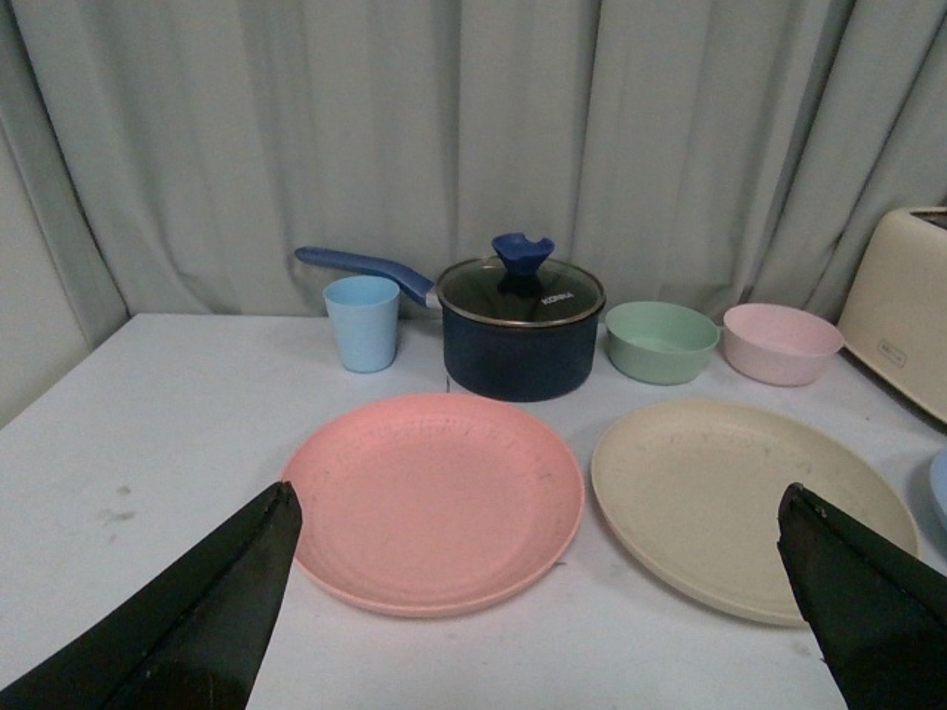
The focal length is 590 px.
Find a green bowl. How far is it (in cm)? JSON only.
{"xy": [672, 355], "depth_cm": 58.6}
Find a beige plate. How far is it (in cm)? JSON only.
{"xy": [691, 474], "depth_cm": 48.6}
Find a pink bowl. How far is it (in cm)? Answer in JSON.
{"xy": [761, 329], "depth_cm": 67.7}
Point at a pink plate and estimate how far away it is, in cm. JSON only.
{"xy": [441, 502], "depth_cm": 45.6}
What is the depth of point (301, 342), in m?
0.683
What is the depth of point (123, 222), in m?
0.646
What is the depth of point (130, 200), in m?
0.624
